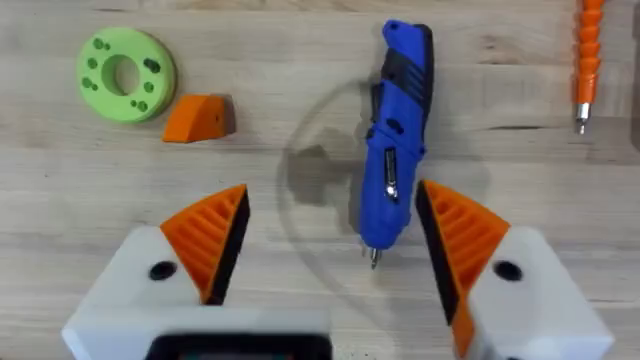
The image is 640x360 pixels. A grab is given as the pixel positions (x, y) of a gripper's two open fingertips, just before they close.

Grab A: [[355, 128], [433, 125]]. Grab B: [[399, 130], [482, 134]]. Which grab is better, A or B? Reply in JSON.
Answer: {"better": "A", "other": "finger_hits_object"}

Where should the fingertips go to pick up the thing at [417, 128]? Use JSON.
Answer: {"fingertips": [[353, 136], [435, 141]]}

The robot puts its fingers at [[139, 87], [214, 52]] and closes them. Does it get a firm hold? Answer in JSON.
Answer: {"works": false, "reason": "misses"}

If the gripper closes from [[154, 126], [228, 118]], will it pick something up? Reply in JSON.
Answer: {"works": true}

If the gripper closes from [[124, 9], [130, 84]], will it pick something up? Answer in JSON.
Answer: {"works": true}

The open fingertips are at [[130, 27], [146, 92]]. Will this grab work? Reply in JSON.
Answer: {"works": false, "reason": "finger_hits_object"}

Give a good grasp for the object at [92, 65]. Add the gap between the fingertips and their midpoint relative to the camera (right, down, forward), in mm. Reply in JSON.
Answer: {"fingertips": [[131, 74], [136, 19]], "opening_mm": 51, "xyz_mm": [-184, -124, 354]}

